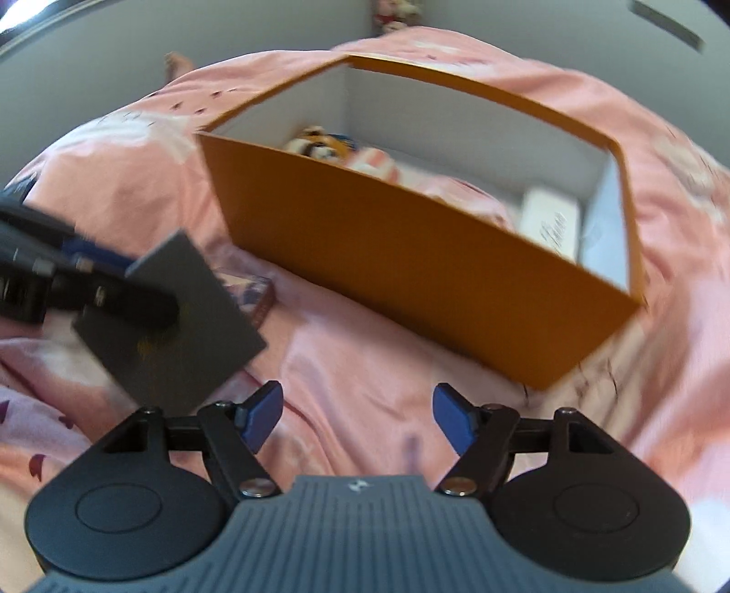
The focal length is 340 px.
Query: Would you say the point at 544,351 sits under 10 cm away from the camera? (yes/no)
Result: no
Query: Give me the depth of the point at 545,228. I need it in centimeters.
Result: That's 27.2 cm.
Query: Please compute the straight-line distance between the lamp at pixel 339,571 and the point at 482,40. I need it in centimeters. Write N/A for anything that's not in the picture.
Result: N/A
Query: Is an orange box visible? (yes/no)
Result: yes
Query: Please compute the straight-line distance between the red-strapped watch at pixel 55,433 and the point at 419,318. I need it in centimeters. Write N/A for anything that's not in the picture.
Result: N/A
